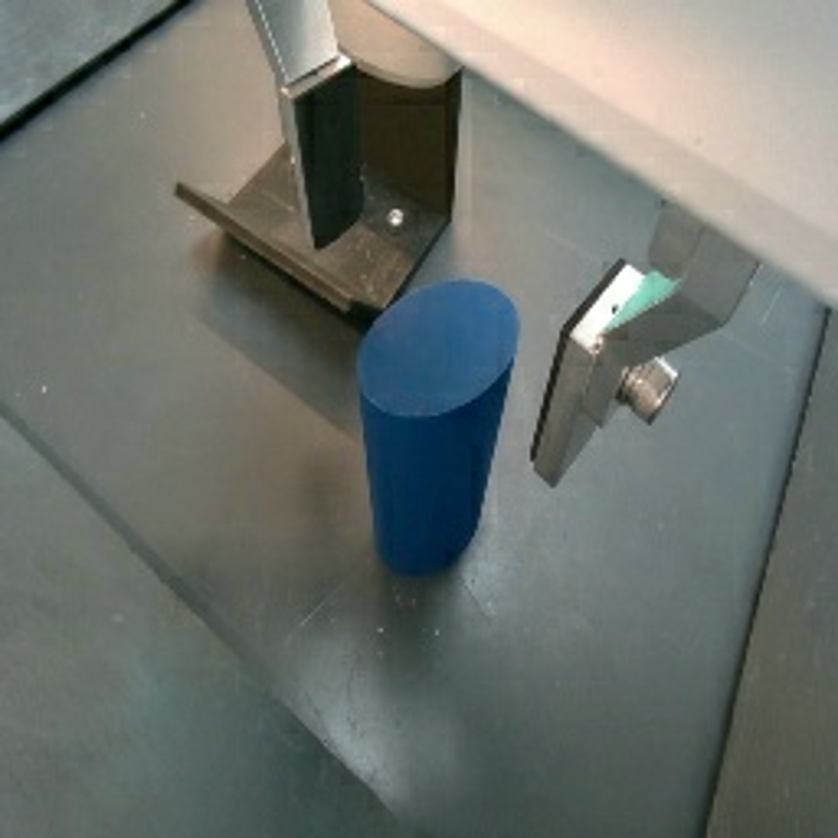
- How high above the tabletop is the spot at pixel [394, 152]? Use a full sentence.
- Relative to the tabletop, the height of the spot at pixel [394, 152] is 2.5 centimeters.
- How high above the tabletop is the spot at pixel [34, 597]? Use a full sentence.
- Measured up from the tabletop, the spot at pixel [34, 597] is at 4.1 centimeters.
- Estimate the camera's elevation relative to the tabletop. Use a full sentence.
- The lens's height over the tabletop is 22.3 centimeters.
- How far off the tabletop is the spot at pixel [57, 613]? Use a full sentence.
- The spot at pixel [57, 613] is 4.0 centimeters above the tabletop.
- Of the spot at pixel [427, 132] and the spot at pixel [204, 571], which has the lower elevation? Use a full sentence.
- The one that's lower is the spot at pixel [204, 571].
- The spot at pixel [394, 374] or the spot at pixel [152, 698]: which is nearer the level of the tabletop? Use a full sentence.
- The one that's lower is the spot at pixel [152, 698].
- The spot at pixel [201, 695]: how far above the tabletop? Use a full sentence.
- Measured up from the tabletop, the spot at pixel [201, 695] is at 2.7 centimeters.
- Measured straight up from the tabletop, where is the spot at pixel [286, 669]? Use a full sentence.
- Relative to the tabletop, the height of the spot at pixel [286, 669] is 0.0 centimeters.
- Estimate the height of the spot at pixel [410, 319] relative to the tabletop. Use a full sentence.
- Measured up from the tabletop, the spot at pixel [410, 319] is at 10.0 centimeters.
